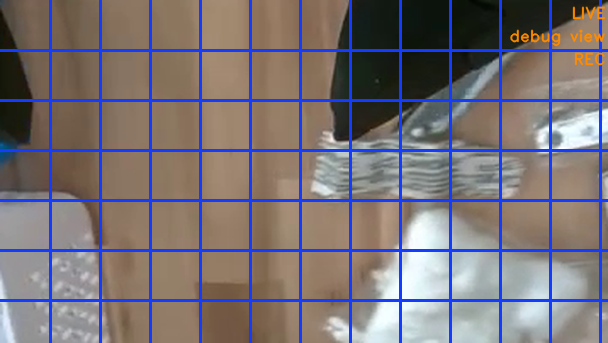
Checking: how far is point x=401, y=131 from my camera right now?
about 8.9in
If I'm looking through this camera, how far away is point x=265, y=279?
about 10.2in
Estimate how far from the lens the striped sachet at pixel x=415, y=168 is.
about 8.9in
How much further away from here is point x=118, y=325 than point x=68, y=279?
about 1.8in
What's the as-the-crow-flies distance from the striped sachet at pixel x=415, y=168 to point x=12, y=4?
about 7.8in
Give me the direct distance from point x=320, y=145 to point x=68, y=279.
about 4.9in
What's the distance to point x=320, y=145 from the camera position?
about 9.5in
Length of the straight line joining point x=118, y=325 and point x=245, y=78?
about 5.7in
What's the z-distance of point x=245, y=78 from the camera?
about 9.5in
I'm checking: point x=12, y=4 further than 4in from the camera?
yes
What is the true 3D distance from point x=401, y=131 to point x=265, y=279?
about 3.7in
